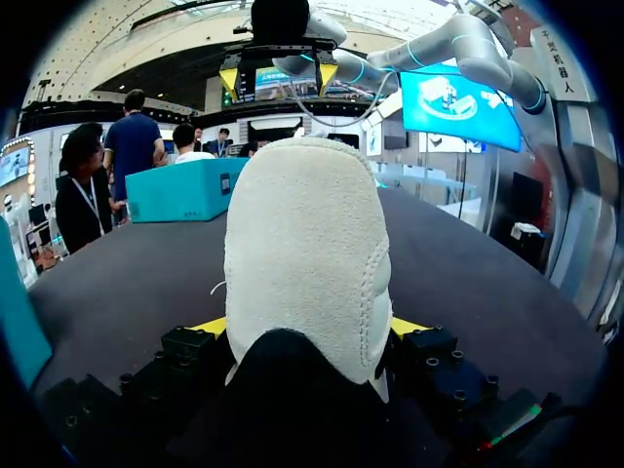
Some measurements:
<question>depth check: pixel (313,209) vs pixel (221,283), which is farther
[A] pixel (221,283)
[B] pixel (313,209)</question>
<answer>[A]</answer>
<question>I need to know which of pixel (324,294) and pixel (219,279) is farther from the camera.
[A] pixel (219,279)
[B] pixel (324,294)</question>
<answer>[A]</answer>
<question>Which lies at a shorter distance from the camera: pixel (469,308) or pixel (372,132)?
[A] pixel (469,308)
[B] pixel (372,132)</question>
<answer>[A]</answer>
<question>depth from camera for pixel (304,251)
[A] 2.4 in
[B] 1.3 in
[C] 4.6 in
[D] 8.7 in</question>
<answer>[A]</answer>
